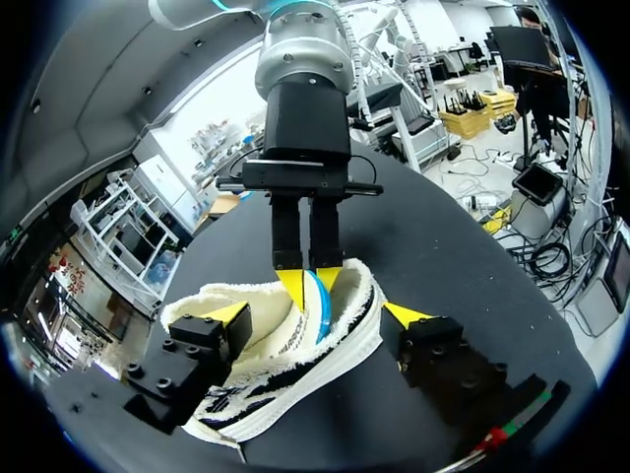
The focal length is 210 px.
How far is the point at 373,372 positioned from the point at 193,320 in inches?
5.22

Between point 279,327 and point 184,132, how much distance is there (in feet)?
17.70

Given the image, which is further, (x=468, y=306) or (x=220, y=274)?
(x=220, y=274)

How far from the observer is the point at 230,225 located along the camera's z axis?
21.33 inches

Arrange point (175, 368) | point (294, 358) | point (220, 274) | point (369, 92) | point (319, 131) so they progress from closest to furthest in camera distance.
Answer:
point (175, 368) → point (294, 358) → point (319, 131) → point (220, 274) → point (369, 92)

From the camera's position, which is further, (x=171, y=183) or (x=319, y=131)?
(x=171, y=183)

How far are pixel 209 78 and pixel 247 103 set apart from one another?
110.7cm

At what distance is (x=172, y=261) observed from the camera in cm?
281.0

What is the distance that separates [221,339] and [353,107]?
1237mm

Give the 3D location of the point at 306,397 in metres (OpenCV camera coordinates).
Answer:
(-0.009, 0.143, 0.136)

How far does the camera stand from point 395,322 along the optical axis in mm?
88

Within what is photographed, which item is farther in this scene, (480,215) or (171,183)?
(171,183)

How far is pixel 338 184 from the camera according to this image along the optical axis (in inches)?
6.14

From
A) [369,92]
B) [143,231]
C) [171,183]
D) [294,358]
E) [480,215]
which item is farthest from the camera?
[171,183]

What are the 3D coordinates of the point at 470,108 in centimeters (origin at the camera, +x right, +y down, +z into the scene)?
(150.8, -120.3, 136.3)

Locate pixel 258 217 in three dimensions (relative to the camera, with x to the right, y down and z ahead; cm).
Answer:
(-13.4, -3.1, 46.3)

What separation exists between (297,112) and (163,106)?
5179 millimetres

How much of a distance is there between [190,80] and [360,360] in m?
5.04

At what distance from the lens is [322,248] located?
0.520 ft

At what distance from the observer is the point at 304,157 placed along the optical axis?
0.466 feet

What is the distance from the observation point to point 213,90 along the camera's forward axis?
339.8cm

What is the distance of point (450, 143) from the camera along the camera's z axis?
1422 millimetres

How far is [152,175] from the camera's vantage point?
9.733 ft
